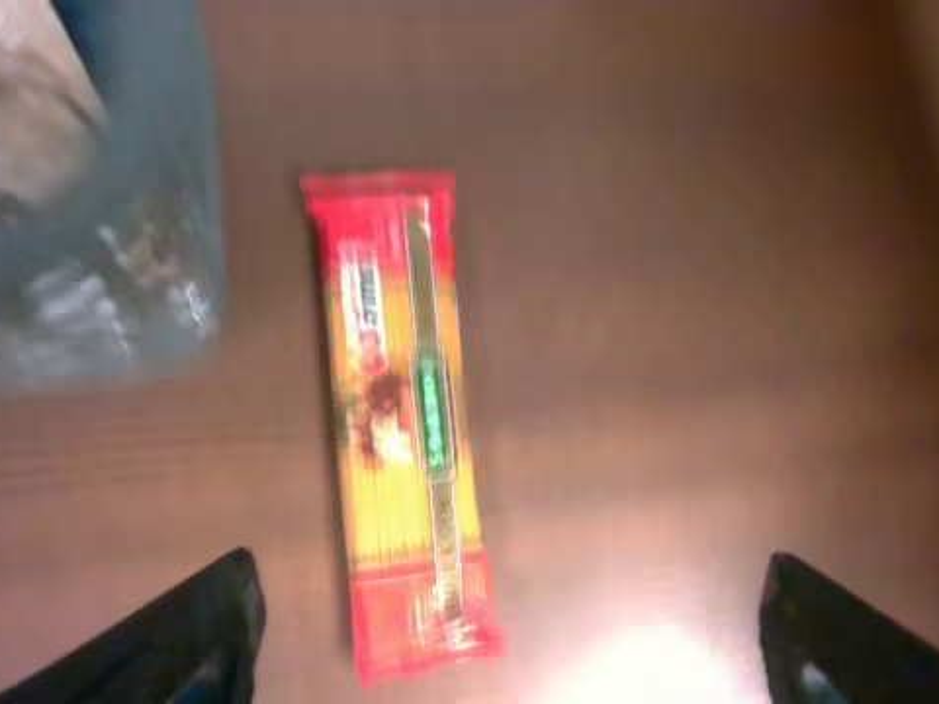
Query: left or right for the long spaghetti pack near (421, 593)
Answer in a sentence.
Result: To center on the long spaghetti pack near (421, 593), the arm must translate left.
Query: In the gripper frame, how far must I translate up or down so I'm aligned with the long spaghetti pack near (421, 593) (cm)? Answer in a sentence.
Result: In the tool frame, the up-or-down offset from the tool line to the long spaghetti pack near (421, 593) is 22.0cm down.
Query: Along the gripper's pointing direction, how far is the fingertip plane from the long spaghetti pack near (421, 593) (cm)? Answer in a sentence.
Result: The gripper's remaining advance to be level with the long spaghetti pack near (421, 593) is 21.4cm.
